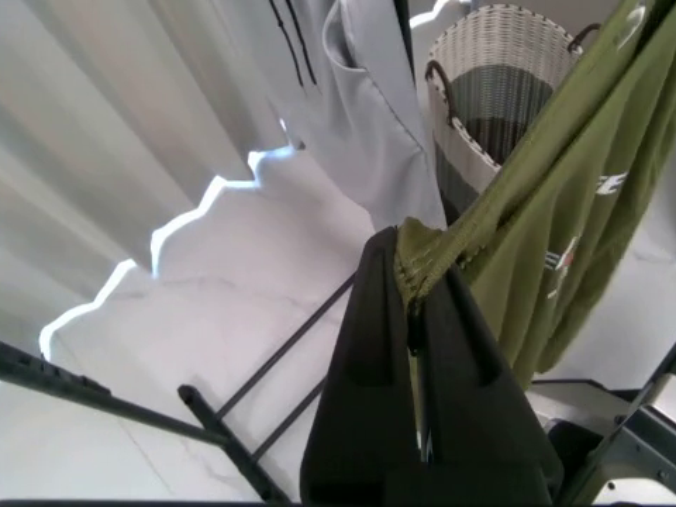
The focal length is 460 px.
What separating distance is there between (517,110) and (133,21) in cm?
95.7

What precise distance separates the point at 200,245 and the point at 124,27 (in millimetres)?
608

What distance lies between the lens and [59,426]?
1.20 meters

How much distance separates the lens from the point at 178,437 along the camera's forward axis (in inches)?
44.24

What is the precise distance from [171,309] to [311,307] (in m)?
0.41

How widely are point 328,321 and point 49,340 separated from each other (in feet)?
2.68

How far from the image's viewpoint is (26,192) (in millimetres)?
1095

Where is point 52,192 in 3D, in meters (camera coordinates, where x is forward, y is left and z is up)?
(1.127, 0.682, 0.147)

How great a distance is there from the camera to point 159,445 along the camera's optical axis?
1.12 m

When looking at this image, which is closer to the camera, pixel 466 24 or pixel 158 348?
pixel 466 24

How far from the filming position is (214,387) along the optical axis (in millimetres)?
1172

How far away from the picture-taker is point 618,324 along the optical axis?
103.6cm

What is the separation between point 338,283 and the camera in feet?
4.10

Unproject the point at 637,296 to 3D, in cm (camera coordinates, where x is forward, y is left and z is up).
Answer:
(106.0, -72.0, -10.4)

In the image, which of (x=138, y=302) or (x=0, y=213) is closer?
(x=0, y=213)

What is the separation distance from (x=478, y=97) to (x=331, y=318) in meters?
0.70

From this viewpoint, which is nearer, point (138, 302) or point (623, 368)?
point (623, 368)

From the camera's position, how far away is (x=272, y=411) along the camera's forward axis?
43.50 inches

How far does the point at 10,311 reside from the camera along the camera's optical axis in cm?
125.0

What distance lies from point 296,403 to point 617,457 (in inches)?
29.10

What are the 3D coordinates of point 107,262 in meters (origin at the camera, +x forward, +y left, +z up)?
(1.357, 0.664, -0.027)
